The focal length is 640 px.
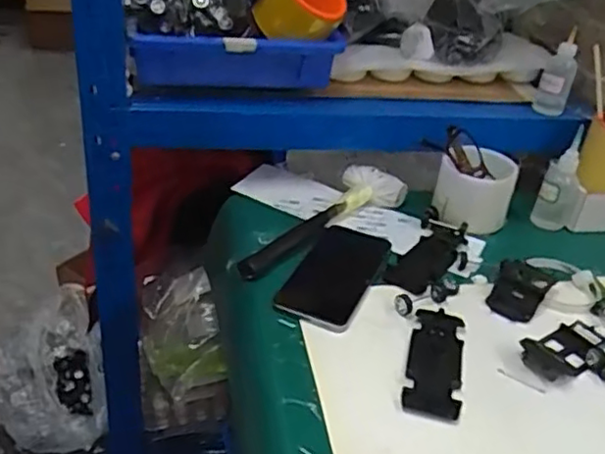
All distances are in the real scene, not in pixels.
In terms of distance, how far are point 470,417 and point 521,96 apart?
0.512 m

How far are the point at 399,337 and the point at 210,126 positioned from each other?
32.8 centimetres

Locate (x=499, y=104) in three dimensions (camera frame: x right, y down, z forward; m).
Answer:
(0.258, -0.160, 0.844)

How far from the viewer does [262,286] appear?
0.643m

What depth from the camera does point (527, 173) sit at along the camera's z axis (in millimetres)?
859

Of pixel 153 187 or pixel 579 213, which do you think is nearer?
pixel 579 213

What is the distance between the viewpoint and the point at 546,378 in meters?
0.565

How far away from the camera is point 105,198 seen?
0.751 metres

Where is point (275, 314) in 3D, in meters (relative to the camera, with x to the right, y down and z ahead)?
(-0.026, 0.082, 0.605)

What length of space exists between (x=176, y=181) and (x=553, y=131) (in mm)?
516

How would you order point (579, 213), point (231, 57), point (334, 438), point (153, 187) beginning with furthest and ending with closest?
1. point (153, 187)
2. point (579, 213)
3. point (231, 57)
4. point (334, 438)

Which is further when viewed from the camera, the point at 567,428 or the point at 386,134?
the point at 386,134

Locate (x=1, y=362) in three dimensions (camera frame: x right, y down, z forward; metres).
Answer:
(-0.548, 0.246, 1.170)

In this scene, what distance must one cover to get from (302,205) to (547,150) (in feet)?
1.132

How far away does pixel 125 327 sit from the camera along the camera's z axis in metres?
0.898

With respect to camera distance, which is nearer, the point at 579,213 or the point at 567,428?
the point at 567,428

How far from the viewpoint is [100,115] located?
0.695 m

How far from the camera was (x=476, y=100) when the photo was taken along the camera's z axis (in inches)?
33.14

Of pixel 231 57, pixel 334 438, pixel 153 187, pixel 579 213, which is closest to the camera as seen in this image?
pixel 334 438

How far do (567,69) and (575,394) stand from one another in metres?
0.425

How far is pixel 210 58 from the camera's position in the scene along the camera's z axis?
2.327 feet

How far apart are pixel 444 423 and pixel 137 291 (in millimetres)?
485

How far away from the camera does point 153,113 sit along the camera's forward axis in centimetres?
71.1
